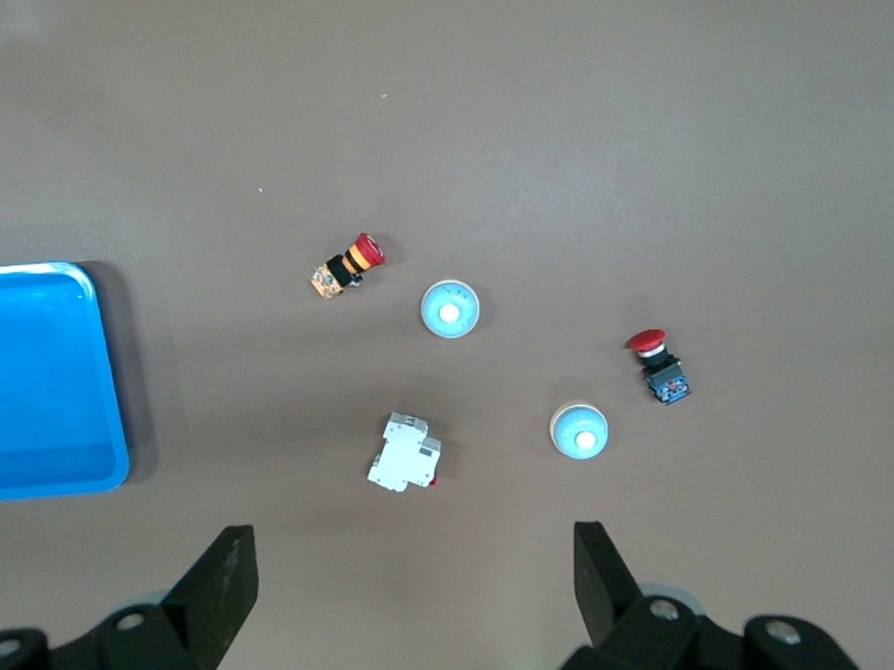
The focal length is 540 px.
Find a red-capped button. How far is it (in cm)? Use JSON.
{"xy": [647, 341], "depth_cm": 57.7}
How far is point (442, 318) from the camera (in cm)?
56.6
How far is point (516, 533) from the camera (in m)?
0.646
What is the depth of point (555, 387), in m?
0.615
